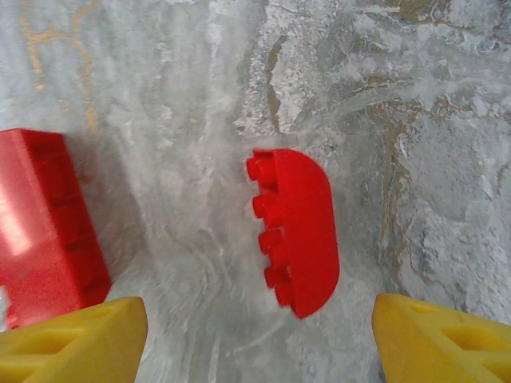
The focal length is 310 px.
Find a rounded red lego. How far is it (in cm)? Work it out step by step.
Pixel: (297, 231)
Edges: (284, 149), (309, 314)
Size in pixels = sqrt((309 - 284)^2 + (314 - 149)^2) = 167 px
Actual size: about 6.1 cm
Distance = focal length * actual size / size in pixels = 310 * 6.1 / 167 = 11.3 cm
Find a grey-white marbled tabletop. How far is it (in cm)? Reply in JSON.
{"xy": [160, 80], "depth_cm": 12.1}
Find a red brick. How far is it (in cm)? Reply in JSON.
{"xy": [48, 215], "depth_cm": 8.9}
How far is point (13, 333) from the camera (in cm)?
6.8
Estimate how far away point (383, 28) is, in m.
0.140
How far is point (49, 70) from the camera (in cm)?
11.1
